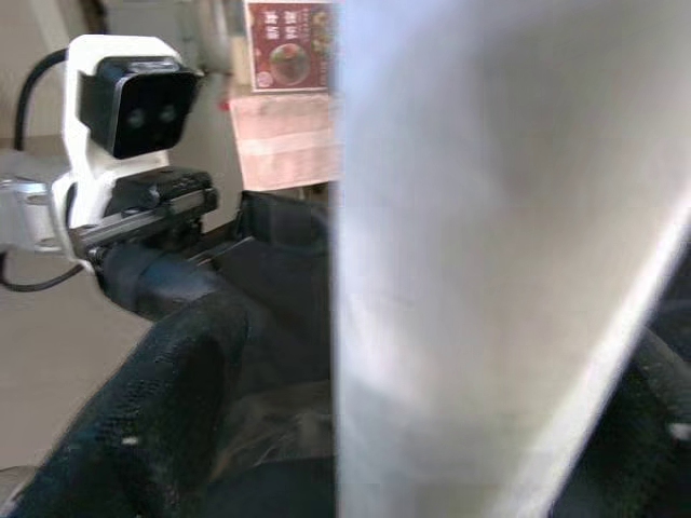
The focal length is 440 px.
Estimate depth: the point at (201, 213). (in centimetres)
about 21.8 cm
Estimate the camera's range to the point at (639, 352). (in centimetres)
about 7.0 cm
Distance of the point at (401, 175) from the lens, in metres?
about 0.067 m
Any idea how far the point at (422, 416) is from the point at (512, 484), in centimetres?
about 1.8 cm
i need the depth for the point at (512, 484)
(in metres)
about 0.068 m
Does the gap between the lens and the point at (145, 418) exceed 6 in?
no
